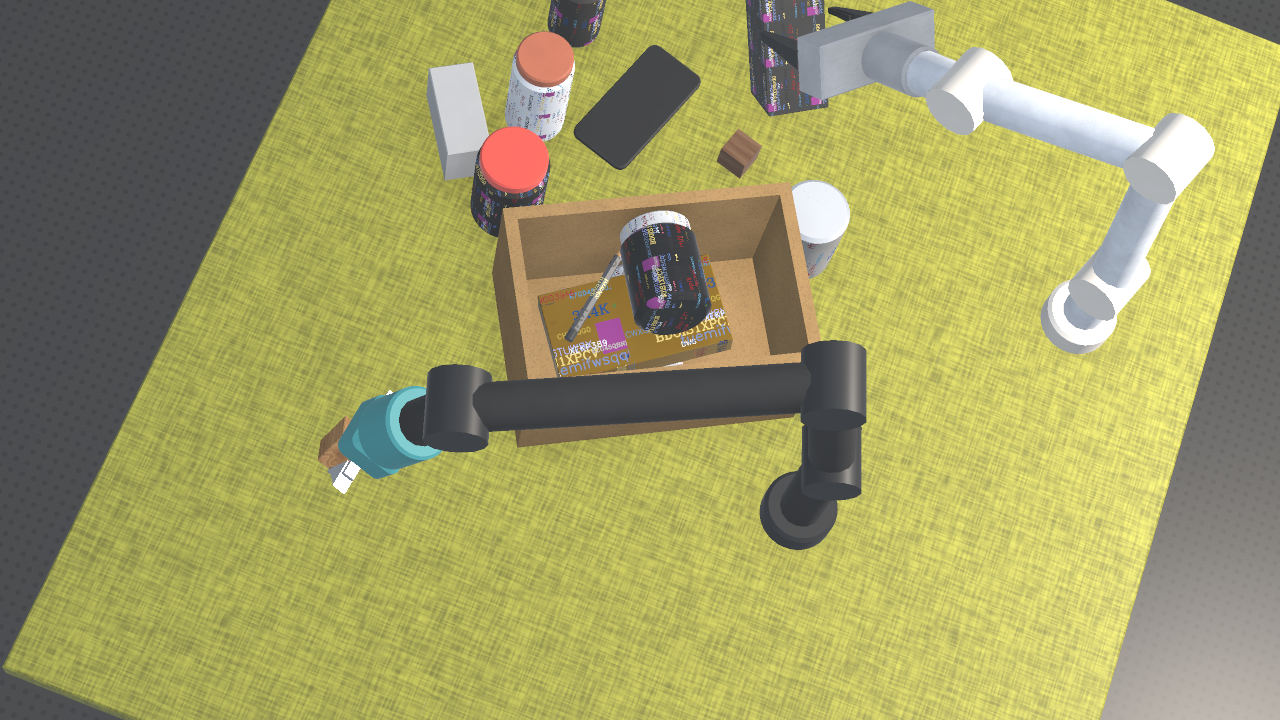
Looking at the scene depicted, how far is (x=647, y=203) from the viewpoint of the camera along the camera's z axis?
231.9cm

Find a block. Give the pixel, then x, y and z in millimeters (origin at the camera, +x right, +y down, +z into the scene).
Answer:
(456, 118), at (-197, -260, 2441)

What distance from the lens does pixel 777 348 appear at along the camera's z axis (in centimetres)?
242.3

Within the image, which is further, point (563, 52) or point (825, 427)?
point (563, 52)

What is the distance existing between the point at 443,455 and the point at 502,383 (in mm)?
335

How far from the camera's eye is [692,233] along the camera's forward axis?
231.1cm

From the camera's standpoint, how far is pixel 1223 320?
3262 millimetres

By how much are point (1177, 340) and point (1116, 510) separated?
21.8cm

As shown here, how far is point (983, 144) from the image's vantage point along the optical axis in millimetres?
2586

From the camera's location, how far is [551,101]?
2.42 metres

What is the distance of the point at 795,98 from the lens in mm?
2488

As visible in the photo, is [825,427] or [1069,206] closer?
[825,427]

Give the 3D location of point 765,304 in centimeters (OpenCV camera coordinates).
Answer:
(13.6, -6.0, 245.7)

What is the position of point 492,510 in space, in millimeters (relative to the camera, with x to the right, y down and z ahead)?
(-153, 157, 2362)

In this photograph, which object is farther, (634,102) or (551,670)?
(634,102)

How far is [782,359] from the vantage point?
7.473ft

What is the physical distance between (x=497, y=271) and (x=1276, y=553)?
132.3cm

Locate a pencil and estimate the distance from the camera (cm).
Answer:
[593,298], 233.5 cm

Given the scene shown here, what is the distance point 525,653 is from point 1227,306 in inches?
55.47
